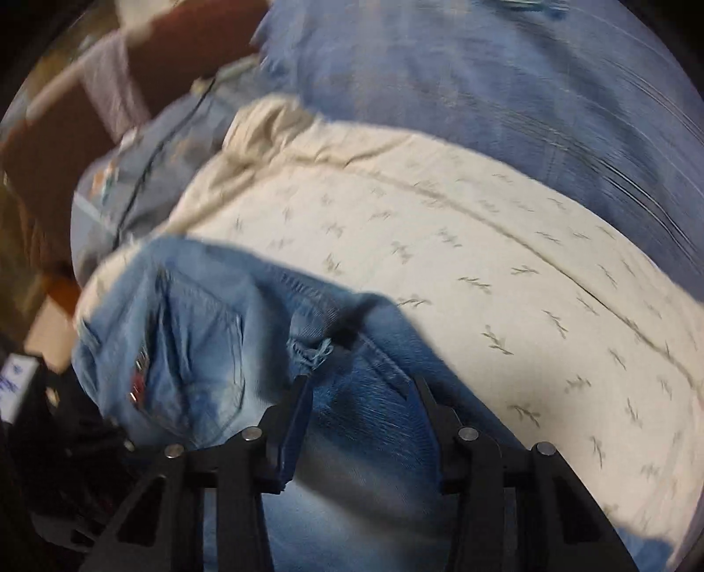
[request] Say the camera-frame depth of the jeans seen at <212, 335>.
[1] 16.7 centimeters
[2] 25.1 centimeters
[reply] [1] 16.7 centimeters
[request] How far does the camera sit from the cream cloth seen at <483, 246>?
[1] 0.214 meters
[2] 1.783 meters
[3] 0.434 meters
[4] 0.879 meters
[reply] [1] 0.214 meters
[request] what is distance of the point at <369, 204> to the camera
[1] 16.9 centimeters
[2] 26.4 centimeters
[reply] [2] 26.4 centimeters
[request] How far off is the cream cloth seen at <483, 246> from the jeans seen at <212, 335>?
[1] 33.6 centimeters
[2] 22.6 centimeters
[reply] [2] 22.6 centimeters
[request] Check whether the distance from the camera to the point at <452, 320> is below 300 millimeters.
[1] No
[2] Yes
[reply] [2] Yes
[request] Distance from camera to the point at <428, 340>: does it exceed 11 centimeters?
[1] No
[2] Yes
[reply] [2] Yes
